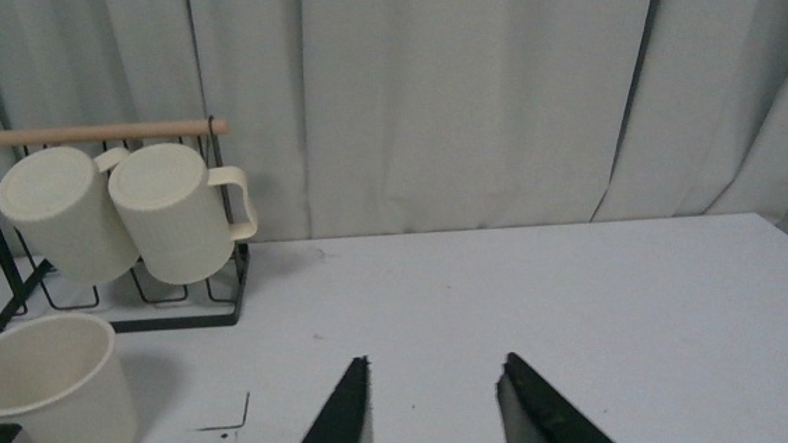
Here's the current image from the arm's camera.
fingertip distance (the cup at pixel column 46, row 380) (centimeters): 39.7
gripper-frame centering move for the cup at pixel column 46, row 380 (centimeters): 24.3 to the left and 22.2 down
